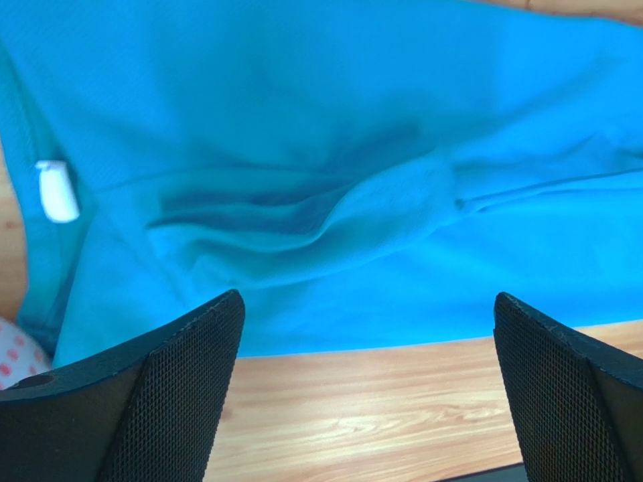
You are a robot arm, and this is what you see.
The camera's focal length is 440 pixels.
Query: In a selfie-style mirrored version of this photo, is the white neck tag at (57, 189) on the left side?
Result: no
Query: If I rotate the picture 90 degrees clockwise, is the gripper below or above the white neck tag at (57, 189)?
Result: below
